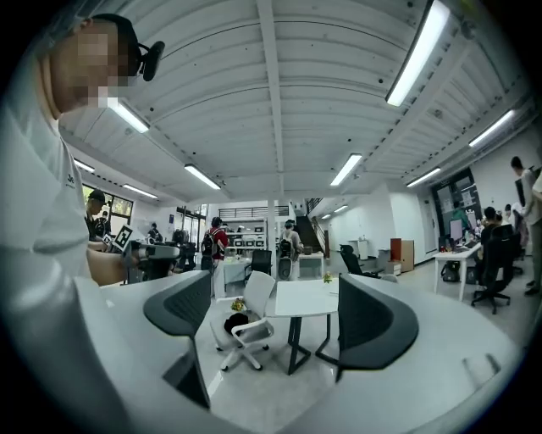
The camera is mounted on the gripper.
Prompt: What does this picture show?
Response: A wide fisheye view of a bright indoor workspace with white tables, office chairs and several people, one of them close to the camera on the left.

Prompt: how far is the surface at (233, 287) from the white table at (307, 298) in real life
Give it in cm.
Response: 276

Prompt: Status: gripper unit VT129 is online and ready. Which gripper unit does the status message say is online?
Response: Unit VT129

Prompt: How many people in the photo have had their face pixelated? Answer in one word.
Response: One

Prompt: How far away does the white table at (307, 298) sit from the point where this was shot in cm?
Response: 90

